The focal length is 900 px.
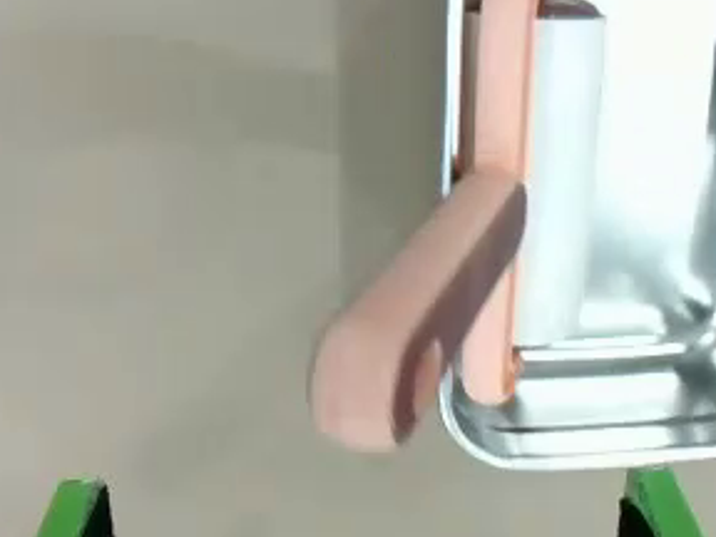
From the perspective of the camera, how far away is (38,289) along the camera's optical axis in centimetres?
30.9

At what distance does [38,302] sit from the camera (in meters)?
0.311

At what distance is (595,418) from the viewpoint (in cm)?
29.6

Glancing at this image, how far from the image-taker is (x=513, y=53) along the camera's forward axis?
0.750ft

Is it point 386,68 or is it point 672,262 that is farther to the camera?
point 672,262

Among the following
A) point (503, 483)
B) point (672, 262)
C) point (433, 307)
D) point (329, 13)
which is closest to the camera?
point (433, 307)

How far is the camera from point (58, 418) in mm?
330

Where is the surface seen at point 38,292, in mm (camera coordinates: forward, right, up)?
(310, -114, -9)

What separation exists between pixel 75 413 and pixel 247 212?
0.106 meters

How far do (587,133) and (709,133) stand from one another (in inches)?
2.84

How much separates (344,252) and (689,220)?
12.5 cm

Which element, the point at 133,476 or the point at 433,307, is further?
the point at 133,476

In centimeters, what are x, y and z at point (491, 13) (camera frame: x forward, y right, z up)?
(22.7, 3.5, 6.6)

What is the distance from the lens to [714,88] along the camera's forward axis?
0.955 feet

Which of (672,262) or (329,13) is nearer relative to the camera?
(329,13)

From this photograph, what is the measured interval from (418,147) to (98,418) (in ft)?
0.517

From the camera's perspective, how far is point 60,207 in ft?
0.978

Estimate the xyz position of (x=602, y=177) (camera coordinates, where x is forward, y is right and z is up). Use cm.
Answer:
(30.3, 8.5, 3.1)

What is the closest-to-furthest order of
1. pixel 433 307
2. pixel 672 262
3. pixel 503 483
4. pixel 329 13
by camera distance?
pixel 433 307
pixel 329 13
pixel 672 262
pixel 503 483

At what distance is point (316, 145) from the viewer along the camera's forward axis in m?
0.295

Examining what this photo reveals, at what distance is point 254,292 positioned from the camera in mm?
314

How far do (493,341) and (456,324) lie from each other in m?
0.092

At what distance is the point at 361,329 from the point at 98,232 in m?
0.177
